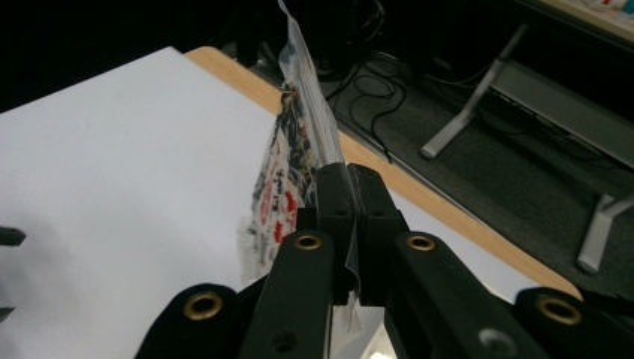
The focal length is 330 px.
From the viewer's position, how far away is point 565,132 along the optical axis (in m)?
1.457

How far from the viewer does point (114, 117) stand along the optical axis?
499 mm

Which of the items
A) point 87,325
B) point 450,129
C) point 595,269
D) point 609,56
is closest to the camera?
point 87,325

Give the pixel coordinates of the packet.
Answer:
(289, 180)

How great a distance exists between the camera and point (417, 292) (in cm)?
6.1

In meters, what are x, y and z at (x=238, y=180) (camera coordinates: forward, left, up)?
(0.462, 0.110, -0.001)

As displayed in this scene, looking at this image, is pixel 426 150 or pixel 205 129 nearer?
pixel 205 129

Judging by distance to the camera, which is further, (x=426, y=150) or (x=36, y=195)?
(x=426, y=150)

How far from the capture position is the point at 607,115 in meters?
1.232

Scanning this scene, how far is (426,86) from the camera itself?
179.7 cm

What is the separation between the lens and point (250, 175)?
1.544 feet

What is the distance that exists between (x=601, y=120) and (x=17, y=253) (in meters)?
1.727

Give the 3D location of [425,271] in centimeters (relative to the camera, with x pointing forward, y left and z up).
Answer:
(6.3, -2.1, -1.8)

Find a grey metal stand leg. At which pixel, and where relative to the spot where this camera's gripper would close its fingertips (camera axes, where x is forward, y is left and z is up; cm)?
[471, 105], offset (141.4, -72.3, 35.4)

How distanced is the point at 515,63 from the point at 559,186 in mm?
599

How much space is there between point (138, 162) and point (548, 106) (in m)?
1.545

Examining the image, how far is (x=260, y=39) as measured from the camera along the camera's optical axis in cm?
157.6

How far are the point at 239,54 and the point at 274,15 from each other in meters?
0.274

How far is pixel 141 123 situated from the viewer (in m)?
0.500
